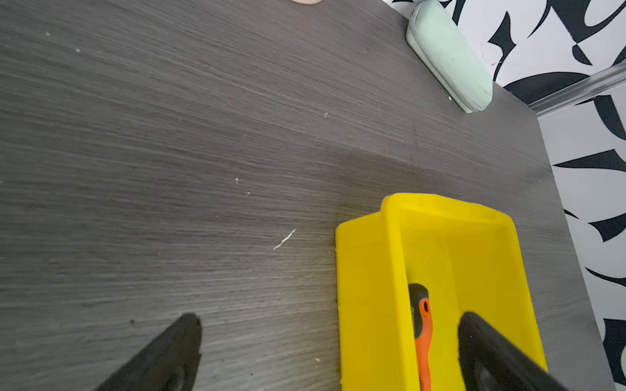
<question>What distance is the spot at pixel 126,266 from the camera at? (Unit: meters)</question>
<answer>approx. 0.159 meters</answer>
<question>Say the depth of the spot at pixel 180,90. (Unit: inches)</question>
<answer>approx. 7.8 inches</answer>
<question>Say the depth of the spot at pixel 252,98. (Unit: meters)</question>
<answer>approx. 0.230 meters</answer>
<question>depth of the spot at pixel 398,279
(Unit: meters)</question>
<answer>approx. 0.171 meters</answer>
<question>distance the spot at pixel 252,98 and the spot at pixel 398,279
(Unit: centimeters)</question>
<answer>approx. 17.8 centimeters</answer>
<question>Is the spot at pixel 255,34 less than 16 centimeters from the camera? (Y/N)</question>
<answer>N</answer>
